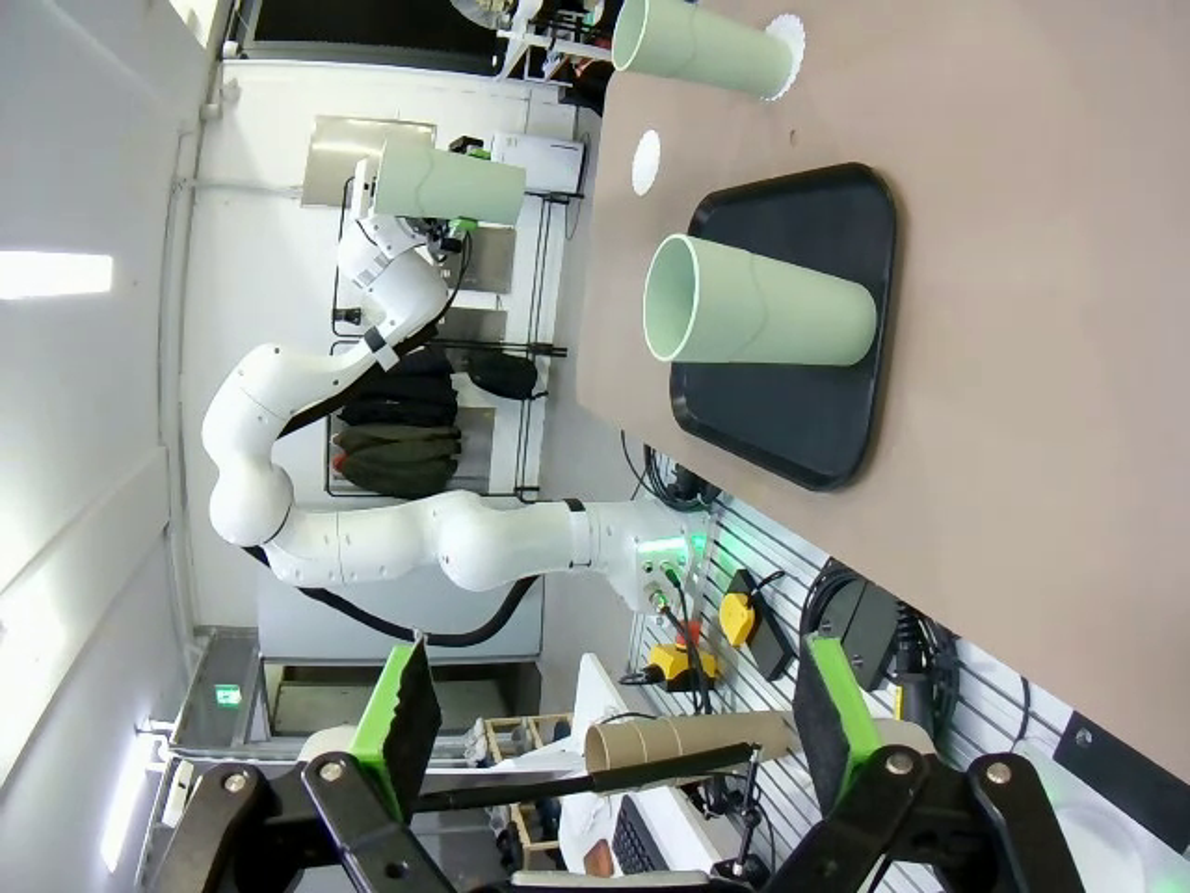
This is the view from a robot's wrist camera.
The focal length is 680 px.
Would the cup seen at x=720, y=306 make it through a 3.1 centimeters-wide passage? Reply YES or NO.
NO.

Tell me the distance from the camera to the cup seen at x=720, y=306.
41.5 centimeters.

